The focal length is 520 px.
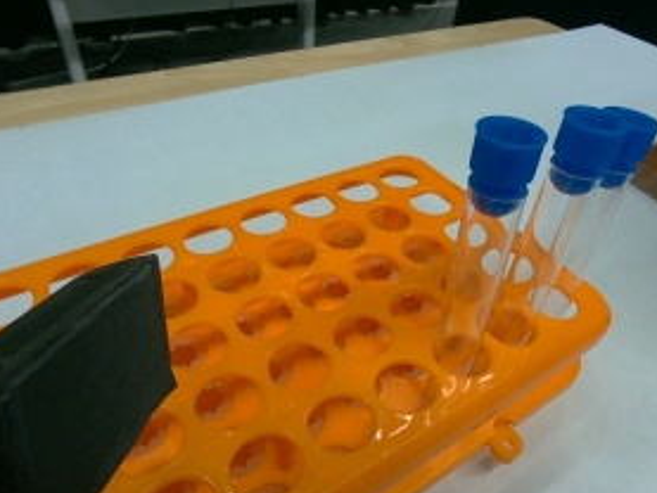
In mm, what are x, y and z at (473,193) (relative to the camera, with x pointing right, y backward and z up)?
(36, -124, 13)

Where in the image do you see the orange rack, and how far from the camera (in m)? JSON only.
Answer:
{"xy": [340, 361], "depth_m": 0.155}

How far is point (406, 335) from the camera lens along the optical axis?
16.4cm

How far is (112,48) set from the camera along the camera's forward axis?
6.302 ft

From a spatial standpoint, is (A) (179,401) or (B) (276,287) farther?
(B) (276,287)

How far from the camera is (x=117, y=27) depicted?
1.95 metres

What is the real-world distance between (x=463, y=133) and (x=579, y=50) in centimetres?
24.9

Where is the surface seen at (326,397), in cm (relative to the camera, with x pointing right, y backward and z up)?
(0.0, -14.6, -4.3)

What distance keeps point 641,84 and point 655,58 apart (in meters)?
0.09

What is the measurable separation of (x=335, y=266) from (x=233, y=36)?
84.49 inches

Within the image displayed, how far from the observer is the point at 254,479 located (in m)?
0.13

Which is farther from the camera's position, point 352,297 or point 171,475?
point 352,297

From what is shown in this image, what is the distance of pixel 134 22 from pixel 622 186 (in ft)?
7.02

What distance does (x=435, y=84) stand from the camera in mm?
430

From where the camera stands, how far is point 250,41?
6.921 ft

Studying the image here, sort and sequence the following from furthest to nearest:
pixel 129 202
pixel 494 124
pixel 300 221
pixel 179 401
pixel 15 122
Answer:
pixel 15 122
pixel 129 202
pixel 300 221
pixel 179 401
pixel 494 124

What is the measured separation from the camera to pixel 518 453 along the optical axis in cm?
16.8

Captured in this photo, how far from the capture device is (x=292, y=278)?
181mm
